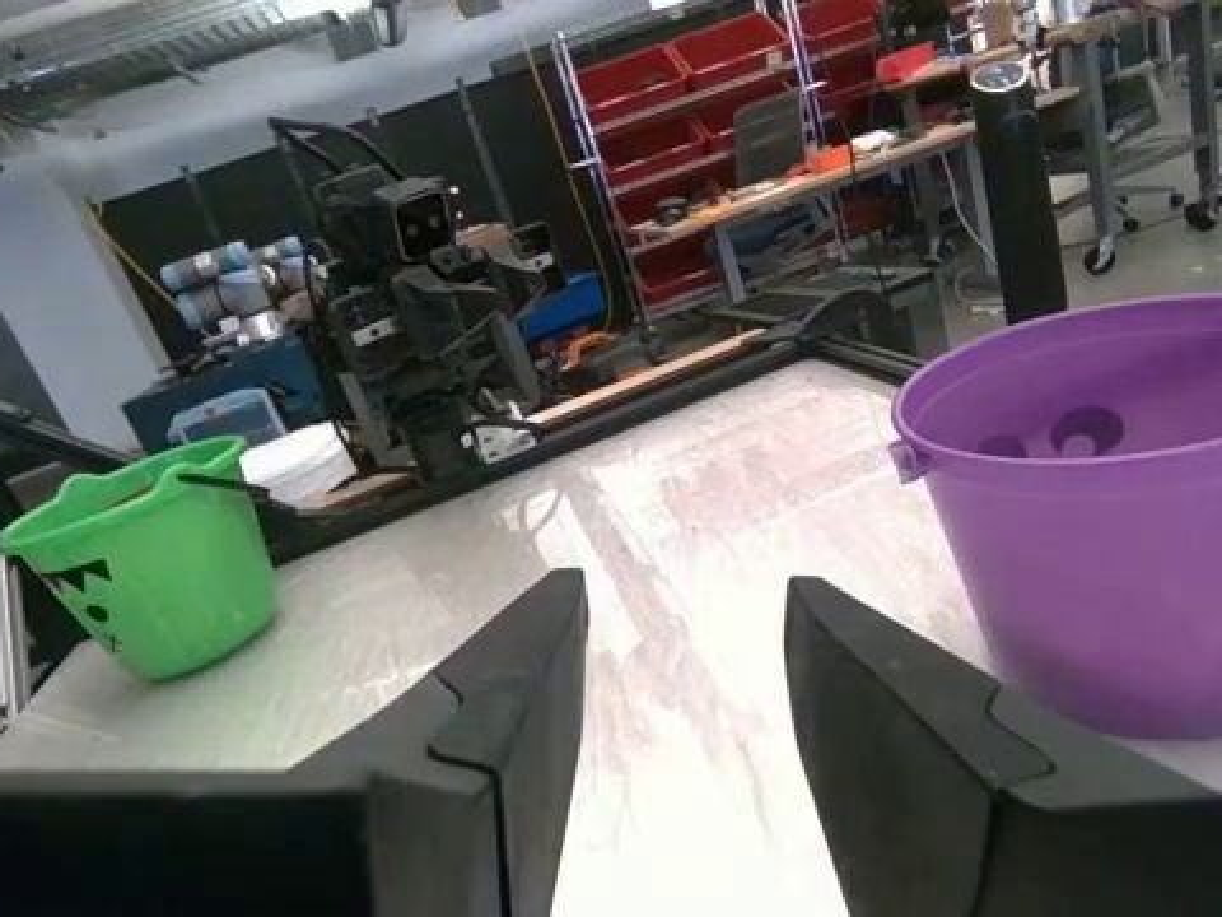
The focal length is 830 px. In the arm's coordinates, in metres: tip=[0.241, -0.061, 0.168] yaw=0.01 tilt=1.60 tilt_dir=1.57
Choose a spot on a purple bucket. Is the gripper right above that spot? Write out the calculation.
Purple bucket: at (1134, 434)
Spot straight below the gripper: below the picture
Gap right in the picture ≈ 0.179 m
Gap up in the picture ≈ 0.235 m
Picture right, in the arm's axes = (cos(yaw), sin(yaw)) = (cos(0.01), sin(0.01)) = (1.000, 0.010)
Picture up, in the arm's axes = (-sin(yaw), cos(yaw)) = (-0.010, 1.000)
Move = gap right · picture right + gap up · picture up = 0.179 · (1.000, 0.010) + 0.235 · (-0.010, 1.000) = (0.177, 0.237) m
Target = tip + move = (0.241, -0.061) + (0.177, 0.237) = (0.418, 0.176) m
Distance to move = √(0.177² + 0.237²) = 0.296 m
Lined up (within 0.02 m)? 0.296 ≥ 0.02, so no
